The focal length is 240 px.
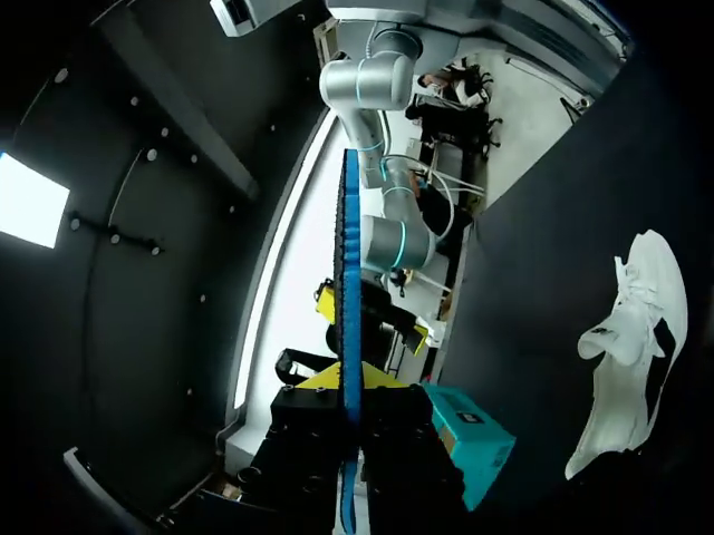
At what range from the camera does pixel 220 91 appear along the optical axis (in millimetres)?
1769

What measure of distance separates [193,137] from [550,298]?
2.532 m

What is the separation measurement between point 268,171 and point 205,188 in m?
1.130

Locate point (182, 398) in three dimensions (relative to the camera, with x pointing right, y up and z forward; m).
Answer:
(-2.499, -1.814, 2.369)

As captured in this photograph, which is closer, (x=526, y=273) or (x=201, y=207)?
(x=526, y=273)

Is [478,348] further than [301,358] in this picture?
No

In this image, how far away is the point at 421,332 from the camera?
0.238 metres

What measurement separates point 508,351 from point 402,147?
381.3cm

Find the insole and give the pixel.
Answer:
(351,280)

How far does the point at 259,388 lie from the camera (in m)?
3.067

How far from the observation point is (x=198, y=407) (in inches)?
103.45

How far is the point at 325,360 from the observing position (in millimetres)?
2225

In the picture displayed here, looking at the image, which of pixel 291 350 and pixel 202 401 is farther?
pixel 202 401

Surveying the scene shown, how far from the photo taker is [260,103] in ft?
8.454

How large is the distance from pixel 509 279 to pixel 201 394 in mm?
3924

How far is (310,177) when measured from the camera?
350.7 centimetres

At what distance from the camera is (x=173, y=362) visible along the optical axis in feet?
7.342

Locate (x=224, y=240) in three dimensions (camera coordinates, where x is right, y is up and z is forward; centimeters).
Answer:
(-187.3, 47.8, 301.0)
